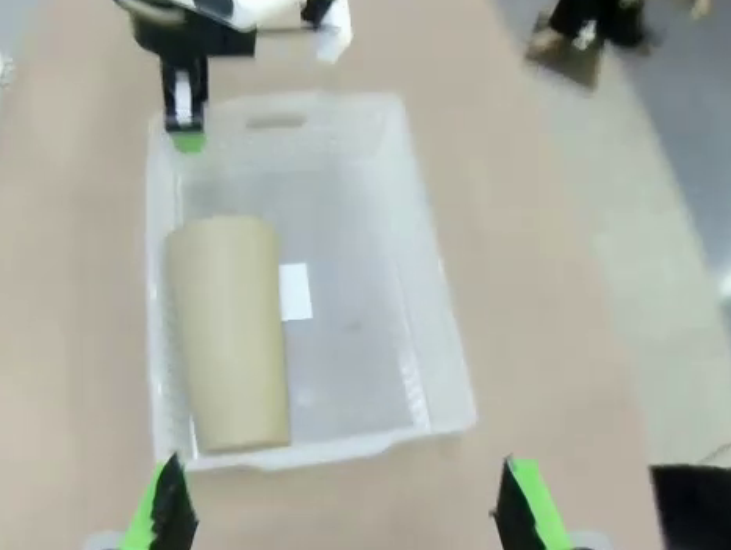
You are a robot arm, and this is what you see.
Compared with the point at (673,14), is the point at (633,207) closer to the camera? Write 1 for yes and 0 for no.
1

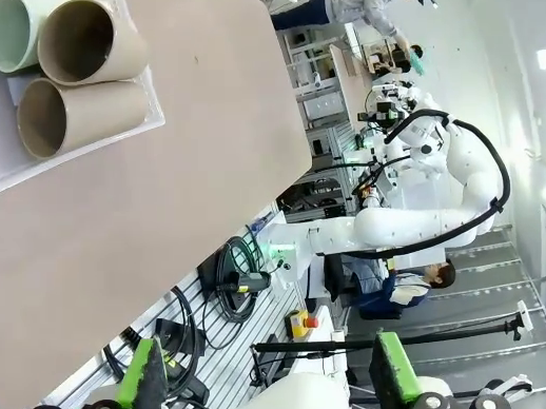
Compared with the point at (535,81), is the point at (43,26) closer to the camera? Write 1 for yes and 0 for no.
1

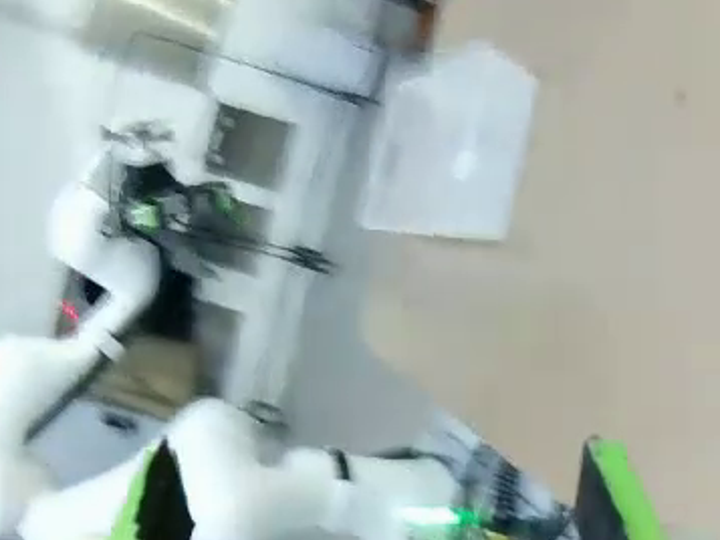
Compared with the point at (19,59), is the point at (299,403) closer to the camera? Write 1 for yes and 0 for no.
0

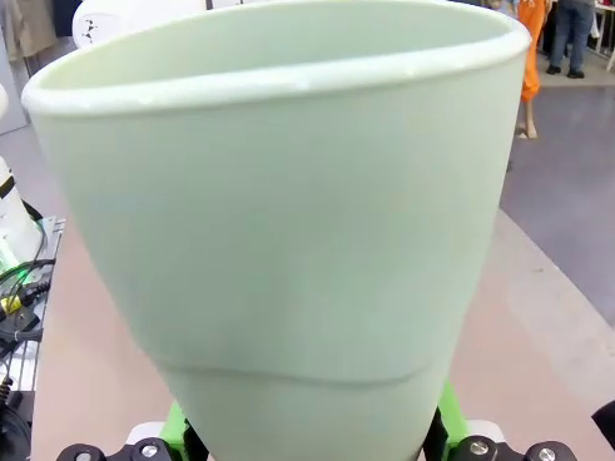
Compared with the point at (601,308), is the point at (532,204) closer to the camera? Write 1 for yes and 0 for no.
0

